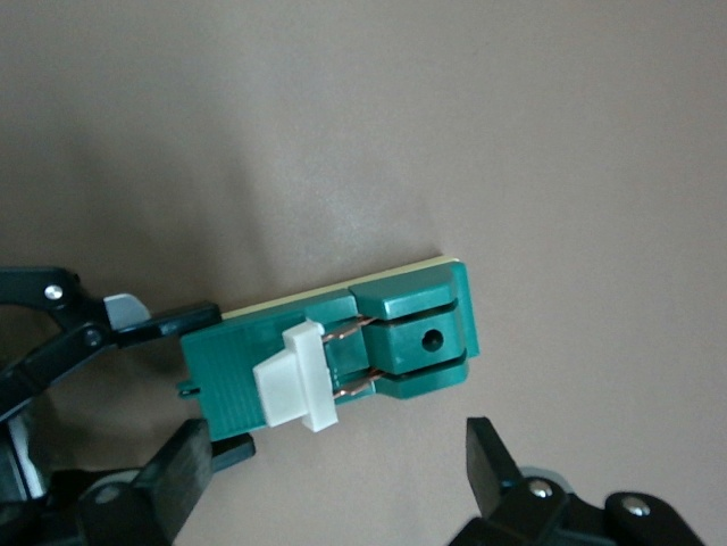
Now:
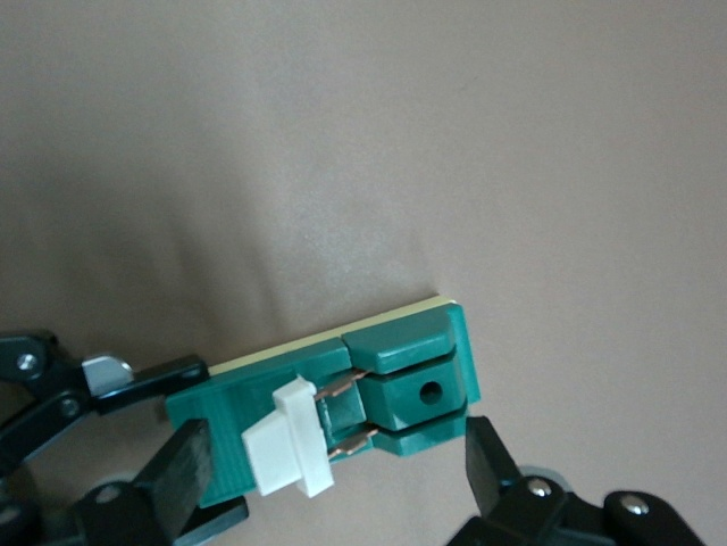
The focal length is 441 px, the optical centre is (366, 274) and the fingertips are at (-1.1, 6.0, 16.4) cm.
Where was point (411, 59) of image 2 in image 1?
[424, 22]
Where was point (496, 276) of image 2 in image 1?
[499, 240]
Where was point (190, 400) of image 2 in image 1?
[203, 339]
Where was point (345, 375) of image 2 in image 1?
[351, 322]
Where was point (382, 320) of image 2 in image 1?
[388, 274]
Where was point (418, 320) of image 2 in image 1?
[423, 274]
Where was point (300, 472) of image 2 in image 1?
[306, 408]
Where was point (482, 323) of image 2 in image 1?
[483, 284]
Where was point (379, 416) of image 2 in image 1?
[383, 362]
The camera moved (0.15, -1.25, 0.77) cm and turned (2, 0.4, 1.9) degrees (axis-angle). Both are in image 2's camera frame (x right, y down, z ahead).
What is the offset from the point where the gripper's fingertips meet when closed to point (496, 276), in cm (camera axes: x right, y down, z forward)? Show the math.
Match in image 1: (499, 240)
Lens distortion: small
With the camera's turn undone = (499, 240) rotated by (-2, -0.4, -1.9) degrees = (494, 251)
Disparity in y = 251 - 276 = -25 px
Pixels from centre = 251 - 274 = -23 px
Depth = (focal length * move down - pixels from centre * move ahead) / disparity = (441 * (-1.25) - (-23) * 0.77) / (-25) = (-551.25 - (-17.71)) / (-25) = -533.54 / (-25) = 21.3 cm
Right of the camera = (x - centre x) * depth / focal length = (496 - 366) * 21.3 / 441 = 6.3 cm
Down from the camera = (y - centre y) * depth / focal length = (276 - 274) * 21.3 / 441 = 0.1 cm
From the fingertips = (right, down, depth) - fingertips = (6.3, 0.1, 21.3) - (-1.1, 6.0, 16.4) = (7.4, -5.9, 4.9) cm
Between the fingers? no
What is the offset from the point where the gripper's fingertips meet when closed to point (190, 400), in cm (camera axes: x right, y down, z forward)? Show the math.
Match in image 1: (203, 339)
Lens distortion: small
With the camera's turn undone = (203, 339) rotated by (-2, -0.4, -1.9) degrees = (201, 360)
Disparity in y = 360 - 400 = -40 px
Pixels from centre = 360 - 274 = 86 px
Depth = (focal length * move down - pixels from centre * move ahead) / disparity = (441 * (-1.25) - 86 * 0.77) / (-40) = (-551.25 - 66.22) / (-40) = -617.47 / (-40) = 15.4 cm
Right of the camera = (x - centre x) * depth / focal length = (190 - 366) * 15.4 / 441 = -6.1 cm
Down from the camera = (y - centre y) * depth / focal length = (400 - 274) * 15.4 / 441 = 4.4 cm
From the fingertips = (right, down, depth) - fingertips = (-6.1, 4.4, 15.4) - (-1.1, 6.0, 16.4) = (-5.0, -1.6, -1.0) cm
Between the fingers? no
